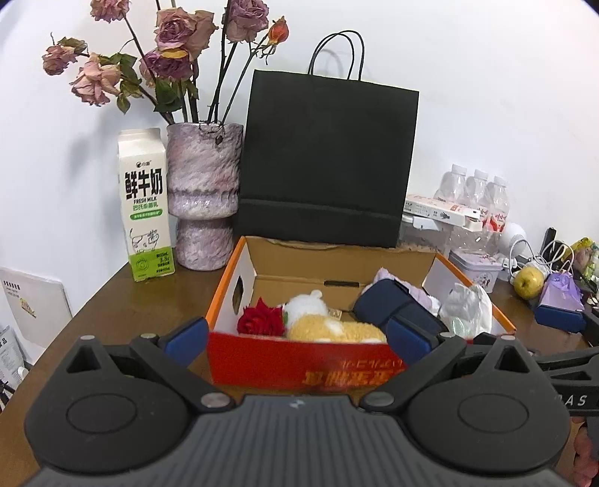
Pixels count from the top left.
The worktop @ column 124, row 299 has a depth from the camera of 343mm.
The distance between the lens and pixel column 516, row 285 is 441mm.
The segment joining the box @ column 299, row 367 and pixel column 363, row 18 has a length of 577mm.
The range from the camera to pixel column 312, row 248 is 425mm.
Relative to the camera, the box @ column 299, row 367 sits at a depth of 226mm.
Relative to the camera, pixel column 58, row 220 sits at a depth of 513mm.
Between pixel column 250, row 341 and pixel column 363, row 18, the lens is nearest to pixel column 250, row 341.
